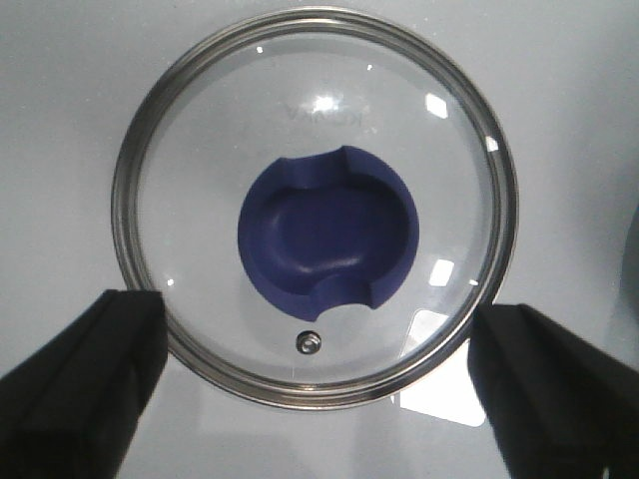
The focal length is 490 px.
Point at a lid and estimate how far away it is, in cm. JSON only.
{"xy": [316, 192], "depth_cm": 17.3}
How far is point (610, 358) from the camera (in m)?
0.080
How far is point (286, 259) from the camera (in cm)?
17.2
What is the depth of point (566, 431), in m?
0.071
